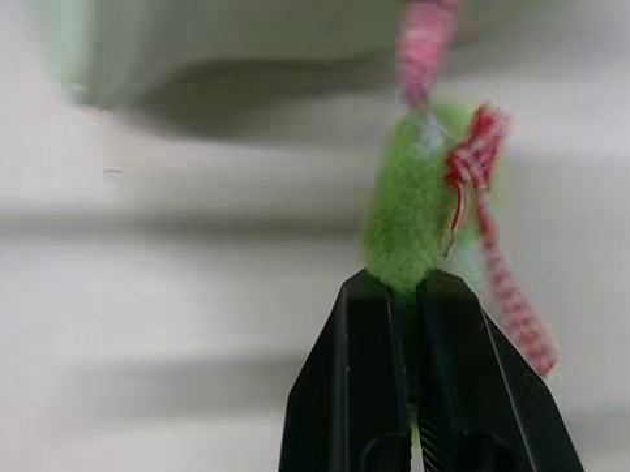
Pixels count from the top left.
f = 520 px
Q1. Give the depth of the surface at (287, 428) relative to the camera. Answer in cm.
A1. Looks like 6.4 cm.

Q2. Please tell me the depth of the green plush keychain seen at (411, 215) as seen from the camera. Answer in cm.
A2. Looks like 8.5 cm.

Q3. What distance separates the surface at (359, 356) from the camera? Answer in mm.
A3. Roughly 68 mm.

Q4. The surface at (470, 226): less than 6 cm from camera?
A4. No.

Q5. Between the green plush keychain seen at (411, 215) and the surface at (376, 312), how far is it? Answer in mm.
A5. The distance is about 19 mm.

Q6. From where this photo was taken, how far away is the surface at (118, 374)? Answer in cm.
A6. I'd say 12.3 cm.

